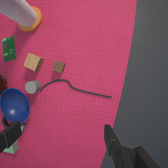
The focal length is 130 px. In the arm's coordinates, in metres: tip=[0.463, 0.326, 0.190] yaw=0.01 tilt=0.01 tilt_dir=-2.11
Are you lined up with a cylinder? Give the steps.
Cylinder: pixel (32, 86)
Where the gripper would land: (75, 93)
Error right in the picture ≈ -0.126 m
Error up in the picture ≈ 0.025 m
Picture right, in the arm's axes = (cos(yaw), sin(yaw)) = (cos(0.01), sin(0.01)) = (1.000, 0.010)
Picture up, in the arm's axes = (-sin(yaw), cos(yaw)) = (-0.010, 1.000)
Move = error right × picture right + error up × picture up = -0.126 × (1.000, 0.010) + 0.025 × (-0.010, 1.000) = (-0.126, 0.024) m
New position = tip + move = (0.463, 0.326) + (-0.126, 0.024) = (0.337, 0.350) m
Distance to move = √((-0.126)² + 0.024²) = 0.128 m
Lined up (within 0.02 m)? 0.128 ≥ 0.02, so no
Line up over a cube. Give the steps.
Cube: pixel (33, 62)
Where the gripper would land: (75, 93)
Error right in the picture ≈ -0.122 m
Error up in the picture ≈ 0.097 m
Picture right, in the arm's axes = (cos(yaw), sin(yaw)) = (cos(0.01), sin(0.01)) = (1.000, 0.010)
Picture up, in the arm's axes = (-sin(yaw), cos(yaw)) = (-0.010, 1.000)
Move = error right × picture right + error up × picture up = -0.122 × (1.000, 0.010) + 0.097 × (-0.010, 1.000) = (-0.123, 0.096) m
New position = tip + move = (0.463, 0.326) + (-0.123, 0.096) = (0.340, 0.422) m
Distance to move = √((-0.123)² + 0.096²) = 0.156 m
Already lined up (within 0.02 m)? 0.156 ≥ 0.02, so no
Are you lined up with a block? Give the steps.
Block: pixel (59, 66)
Where the gripper would land: (75, 93)
Error right in the picture ≈ -0.047 m
Error up in the picture ≈ 0.082 m
Picture right, in the arm's axes = (cos(yaw), sin(yaw)) = (cos(0.01), sin(0.01)) = (1.000, 0.010)
Picture up, in the arm's axes = (-sin(yaw), cos(yaw)) = (-0.010, 1.000)
Move = error right × picture right + error up × picture up = -0.047 × (1.000, 0.010) + 0.082 × (-0.010, 1.000) = (-0.048, 0.082) m
New position = tip + move = (0.463, 0.326) + (-0.048, 0.082) = (0.415, 0.408) m
Distance to move = √((-0.048)² + 0.082²) = 0.095 m
Lined up (within 0.02 m)? 0.095 ≥ 0.02, so no
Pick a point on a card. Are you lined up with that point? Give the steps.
Card: pixel (9, 49)
Where the gripper would land: (75, 93)
Error right in the picture ≈ -0.238 m
Error up in the picture ≈ 0.148 m
Picture right, in the arm's axes = (cos(yaw), sin(yaw)) = (cos(0.01), sin(0.01)) = (1.000, 0.010)
Picture up, in the arm's axes = (-sin(yaw), cos(yaw)) = (-0.010, 1.000)
Move = error right × picture right + error up × picture up = -0.238 × (1.000, 0.010) + 0.148 × (-0.010, 1.000) = (-0.239, 0.146) m
New position = tip + move = (0.463, 0.326) + (-0.239, 0.146) = (0.224, 0.472) m
Distance to move = √((-0.239)² + 0.146²) = 0.280 m
Lined up (within 0.02 m)? 0.280 ≥ 0.02, so no
